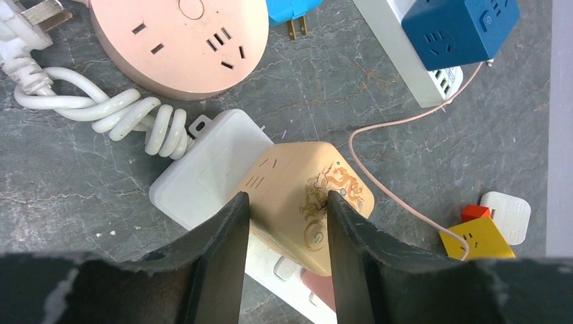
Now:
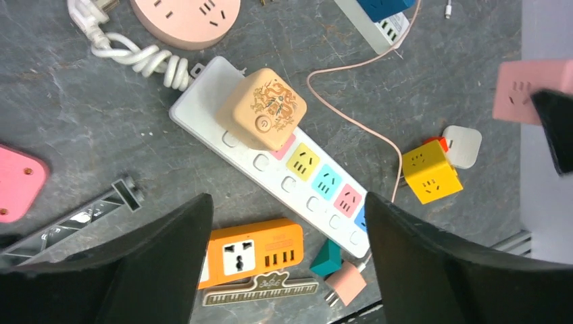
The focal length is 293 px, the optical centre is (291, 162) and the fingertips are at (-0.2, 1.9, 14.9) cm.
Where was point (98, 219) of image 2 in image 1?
out of view
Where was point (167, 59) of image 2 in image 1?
[155, 112]
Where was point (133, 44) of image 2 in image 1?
[95, 89]
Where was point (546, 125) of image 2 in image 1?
out of view
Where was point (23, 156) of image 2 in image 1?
out of view
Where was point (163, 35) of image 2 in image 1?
[144, 79]
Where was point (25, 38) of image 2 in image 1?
out of view
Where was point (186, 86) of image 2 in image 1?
[182, 153]
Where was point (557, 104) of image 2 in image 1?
out of view
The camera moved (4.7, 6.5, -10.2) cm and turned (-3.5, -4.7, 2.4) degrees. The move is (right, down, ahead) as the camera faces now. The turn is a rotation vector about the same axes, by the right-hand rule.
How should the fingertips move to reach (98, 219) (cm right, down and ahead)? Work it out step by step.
Match in image 1: out of view, so can't triangulate
Depth ≈ 25.7 cm
Right of the camera = (x − centre x) × depth / focal length = (98 − 291) × 25.7 / 293 = -16.9 cm
Down from the camera = (y − centre y) × depth / focal length = (219 − 162) × 25.7 / 293 = 5.0 cm
Offset = (right, down, depth) − fingertips = (-16.9, 5.0, 25.7) − (-0.2, 1.9, 14.9) = (-16.7, 3.1, 10.8) cm
Between the fingers? no
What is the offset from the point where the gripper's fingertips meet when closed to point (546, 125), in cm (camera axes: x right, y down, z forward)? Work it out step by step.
Match in image 1: out of view, so can't triangulate
Depth ≈ 26.3 cm
Right of the camera ≈ 23.2 cm
Down from the camera ≈ -3.4 cm
Offset = (right, down, depth) − fingertips = (23.2, -3.4, 26.3) − (-0.2, 1.9, 14.9) = (23.4, -5.3, 11.4) cm
Between the fingers? no
